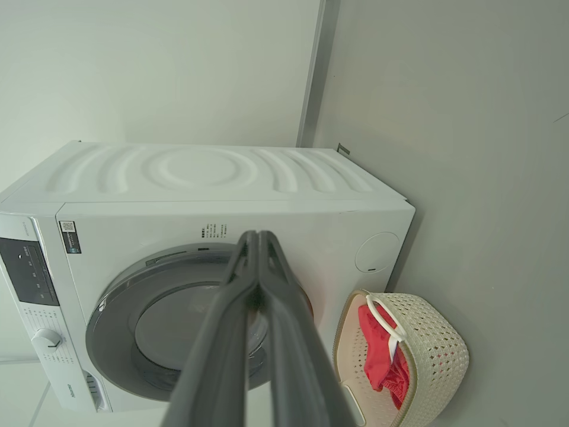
Question: The surface at (469, 134) or the surface at (98, 31), farther from camera?
Answer: The surface at (98, 31)

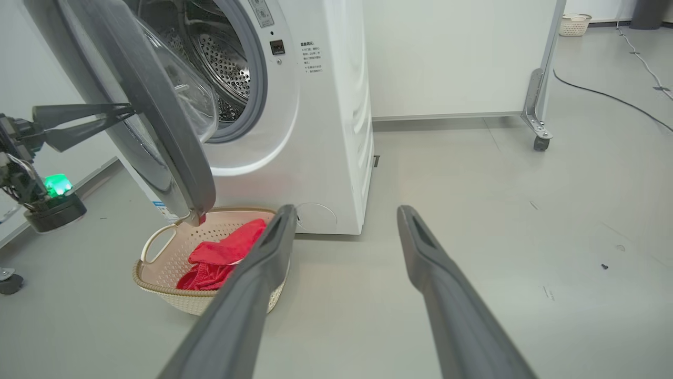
Question: The surface at (512, 22) or the surface at (525, 223), farther from camera?
Answer: The surface at (512, 22)

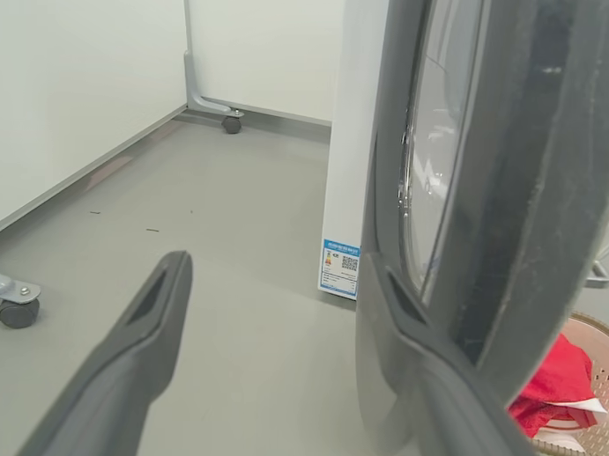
Question: The surface at (195, 69) or the surface at (534, 262), farther from camera?
Answer: The surface at (195, 69)

